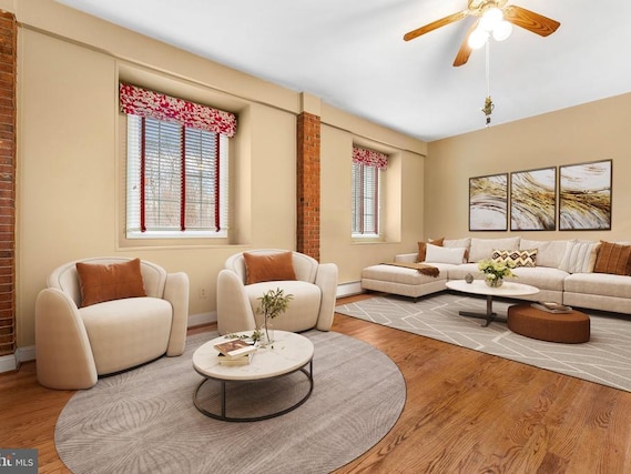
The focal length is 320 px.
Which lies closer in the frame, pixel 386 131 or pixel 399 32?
pixel 399 32

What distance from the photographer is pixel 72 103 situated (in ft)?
9.11

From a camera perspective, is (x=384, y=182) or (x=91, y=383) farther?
(x=384, y=182)

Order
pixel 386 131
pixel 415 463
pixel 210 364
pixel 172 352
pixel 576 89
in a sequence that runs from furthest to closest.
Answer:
1. pixel 386 131
2. pixel 576 89
3. pixel 172 352
4. pixel 210 364
5. pixel 415 463

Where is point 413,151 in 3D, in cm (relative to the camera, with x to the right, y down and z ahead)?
(200, -175, 645)

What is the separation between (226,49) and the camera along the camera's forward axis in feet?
10.9

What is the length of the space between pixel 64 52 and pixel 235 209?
2245 mm

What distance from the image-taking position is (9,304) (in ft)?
7.68

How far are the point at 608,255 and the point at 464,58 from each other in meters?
3.32

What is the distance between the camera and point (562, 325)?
2.89 metres

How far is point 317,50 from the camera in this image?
3305 millimetres

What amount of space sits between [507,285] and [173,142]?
169 inches

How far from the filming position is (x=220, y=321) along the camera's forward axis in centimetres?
308

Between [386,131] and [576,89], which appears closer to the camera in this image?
[576,89]

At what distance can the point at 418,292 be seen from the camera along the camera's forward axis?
460cm

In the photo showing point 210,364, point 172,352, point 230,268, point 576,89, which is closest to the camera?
point 210,364

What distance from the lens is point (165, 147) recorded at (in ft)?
12.1

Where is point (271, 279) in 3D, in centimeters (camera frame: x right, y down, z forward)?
(-49, 47, 351)

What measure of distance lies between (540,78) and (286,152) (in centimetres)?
330

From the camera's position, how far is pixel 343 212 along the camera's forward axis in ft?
17.0

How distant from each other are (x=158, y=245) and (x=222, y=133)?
5.33ft

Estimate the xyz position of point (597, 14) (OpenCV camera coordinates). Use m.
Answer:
(2.40, -1.89, 2.69)

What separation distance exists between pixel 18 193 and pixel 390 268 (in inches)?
174
